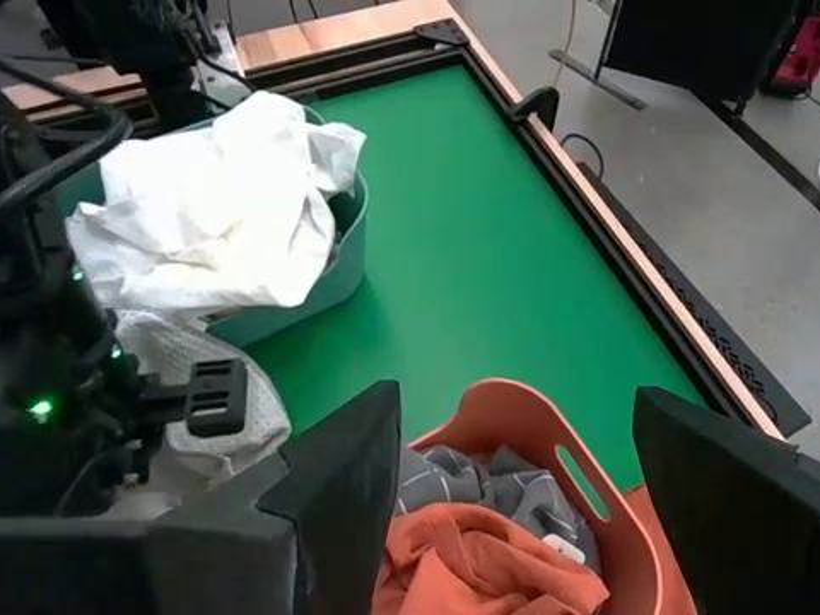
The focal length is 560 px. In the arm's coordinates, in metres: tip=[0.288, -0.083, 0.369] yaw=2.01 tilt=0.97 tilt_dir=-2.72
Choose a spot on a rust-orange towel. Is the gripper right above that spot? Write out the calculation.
Rust-orange towel: pixel (468, 566)
Spot straight below the gripper: (476, 600)
Error right in the picture ≈ -0.004 m
Error up in the picture ≈ 0.019 m
Picture right, in the arm's axes = (cos(yaw), sin(yaw)) = (cos(2.01), sin(2.01)) = (-0.425, 0.905)
Picture up, in the arm's axes = (-sin(yaw), cos(yaw)) = (-0.905, -0.425)
Move = error right · picture right + error up · picture up = -0.004 · (-0.425, 0.905) + 0.019 · (-0.905, -0.425) = (-0.015, -0.012) m
Goal = tip + move = (0.288, -0.083) + (-0.015, -0.012) = (0.273, -0.095) m
Distance to move = √((-0.015)² + (-0.012)²) = 0.019 m
Lined up (within 0.02 m)? 0.019 < 0.02, so yes
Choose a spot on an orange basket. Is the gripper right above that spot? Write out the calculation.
Orange basket: pixel (506, 417)
Spot straight below the gripper: (476, 600)
Error right in the picture ≈ 0.022 m
Error up in the picture ≈ 0.125 m
Picture right, in the arm's axes = (cos(yaw), sin(yaw)) = (cos(2.01), sin(2.01)) = (-0.425, 0.905)
Picture up, in the arm's axes = (-sin(yaw), cos(yaw)) = (-0.905, -0.425)
Move = error right · picture right + error up · picture up = 0.022 · (-0.425, 0.905) + 0.125 · (-0.905, -0.425) = (-0.122, -0.033) m
Goal = tip + move = (0.288, -0.083) + (-0.122, -0.033) = (0.166, -0.116) m
Distance to move = √((-0.122)² + (-0.033)²) = 0.126 m
Lined up (within 0.02 m)? 0.126 ≥ 0.02, so no
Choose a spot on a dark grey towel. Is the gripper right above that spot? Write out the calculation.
Dark grey towel: pixel (506, 486)
Spot straight below the gripper: (476, 600)
Error right in the picture ≈ 0.022 m
Error up in the picture ≈ 0.078 m
Picture right, in the arm's axes = (cos(yaw), sin(yaw)) = (cos(2.01), sin(2.01)) = (-0.425, 0.905)
Picture up, in the arm's axes = (-sin(yaw), cos(yaw)) = (-0.905, -0.425)
Move = error right · picture right + error up · picture up = 0.022 · (-0.425, 0.905) + 0.078 · (-0.905, -0.425) = (-0.080, -0.013) m
Goal = tip + move = (0.288, -0.083) + (-0.080, -0.013) = (0.208, -0.096) m
Distance to move = √((-0.080)² + (-0.013)²) = 0.081 m
Lined up (within 0.02 m)? 0.081 ≥ 0.02, so no
